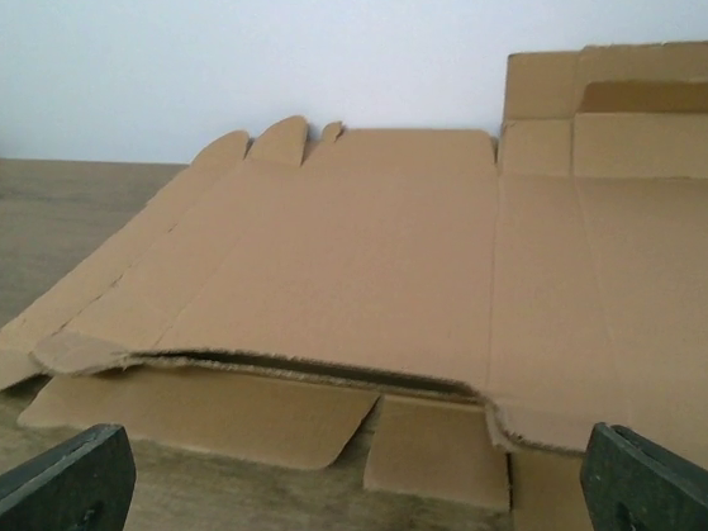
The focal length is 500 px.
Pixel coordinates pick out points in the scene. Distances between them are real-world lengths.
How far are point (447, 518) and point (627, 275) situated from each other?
0.630 feet

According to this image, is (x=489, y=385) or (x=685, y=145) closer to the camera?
(x=489, y=385)

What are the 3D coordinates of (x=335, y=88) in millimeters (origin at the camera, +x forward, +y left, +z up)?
(475, 18, 169)

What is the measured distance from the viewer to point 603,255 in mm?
318

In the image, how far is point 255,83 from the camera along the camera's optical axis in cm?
48.9

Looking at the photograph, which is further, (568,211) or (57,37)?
(57,37)

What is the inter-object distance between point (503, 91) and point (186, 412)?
14.91 inches

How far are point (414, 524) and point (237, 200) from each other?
29.6cm

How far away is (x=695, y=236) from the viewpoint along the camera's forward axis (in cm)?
32.6

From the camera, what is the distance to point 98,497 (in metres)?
0.086

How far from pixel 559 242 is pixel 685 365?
0.382ft

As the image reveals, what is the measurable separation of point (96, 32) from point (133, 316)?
13.98 inches

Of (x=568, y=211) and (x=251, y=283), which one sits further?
(x=568, y=211)

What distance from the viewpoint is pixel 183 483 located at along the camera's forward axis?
21.1 centimetres

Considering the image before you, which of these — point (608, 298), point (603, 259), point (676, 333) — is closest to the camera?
point (676, 333)

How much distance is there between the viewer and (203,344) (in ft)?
0.898

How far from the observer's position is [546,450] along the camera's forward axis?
0.646 ft

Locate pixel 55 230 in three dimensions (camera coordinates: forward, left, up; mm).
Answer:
(415, 254, 30)

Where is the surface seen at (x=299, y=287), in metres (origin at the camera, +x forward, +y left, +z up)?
(0.312, 0.035, -0.014)

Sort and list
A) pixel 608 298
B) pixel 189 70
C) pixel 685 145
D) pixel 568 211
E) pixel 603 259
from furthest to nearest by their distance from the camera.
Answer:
pixel 189 70 > pixel 685 145 > pixel 568 211 > pixel 603 259 > pixel 608 298

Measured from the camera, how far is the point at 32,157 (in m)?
0.607

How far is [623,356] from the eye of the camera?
0.807 feet

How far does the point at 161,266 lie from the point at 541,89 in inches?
13.67
